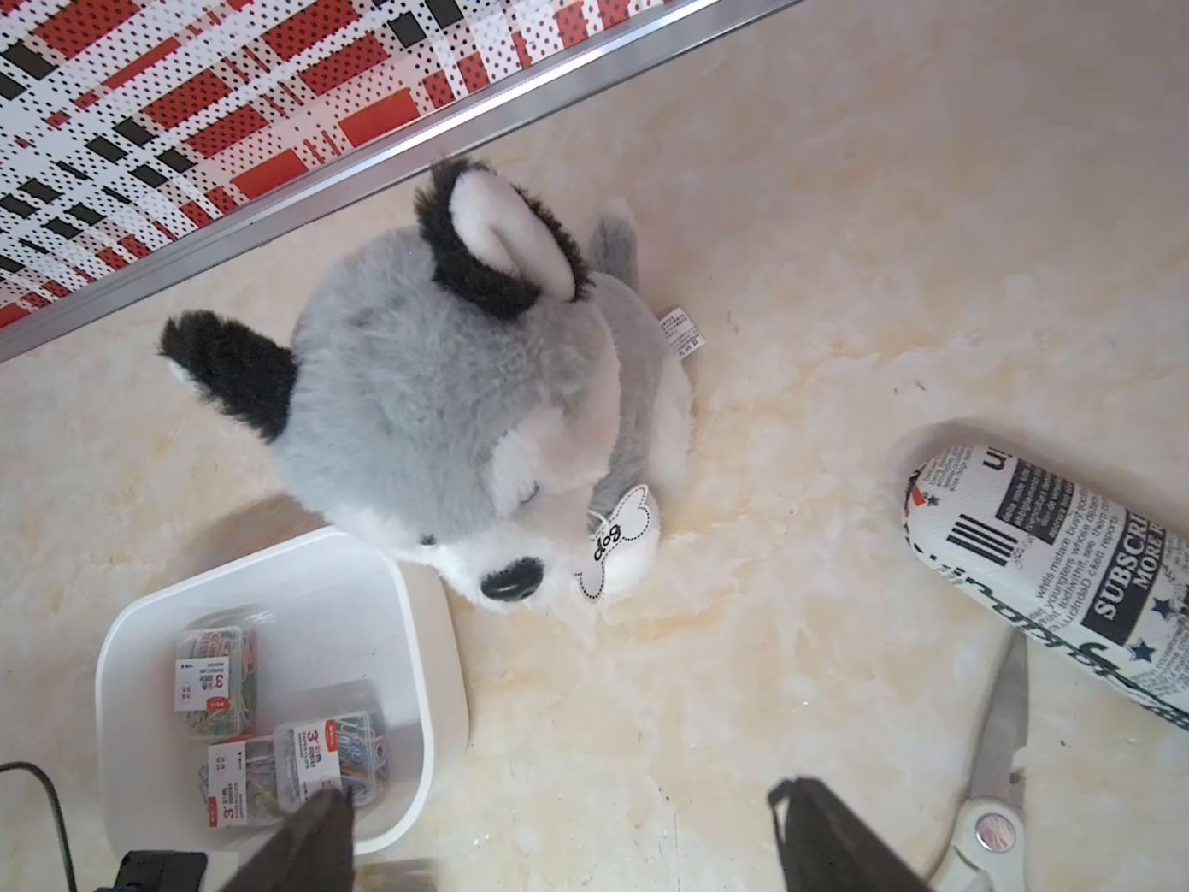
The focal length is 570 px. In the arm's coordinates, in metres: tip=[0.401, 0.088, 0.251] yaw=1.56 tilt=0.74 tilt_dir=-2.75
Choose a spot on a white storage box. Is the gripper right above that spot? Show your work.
White storage box: pixel (437, 623)
Going straight down, the gripper lands at: (710, 697)
Gap right in the picture ≈ -0.153 m
Gap up in the picture ≈ 0.035 m
Picture right, in the arm's axes = (cos(yaw), sin(yaw)) = (cos(1.56), sin(1.56)) = (0.011, 1.000)
Picture up, in the arm's axes = (-sin(yaw), cos(yaw)) = (-1.000, 0.011)
Move = gap right × picture right + gap up × picture up = -0.153 × (0.011, 1.000) + 0.035 × (-1.000, 0.011) = (-0.037, -0.153) m
Goal = tip + move = (0.401, 0.088) + (-0.037, -0.153) = (0.364, -0.065) m
Distance to move = √((-0.037)² + (-0.153)²) = 0.157 m
Lined up (within 0.02 m)? 0.157 ≥ 0.02, so no
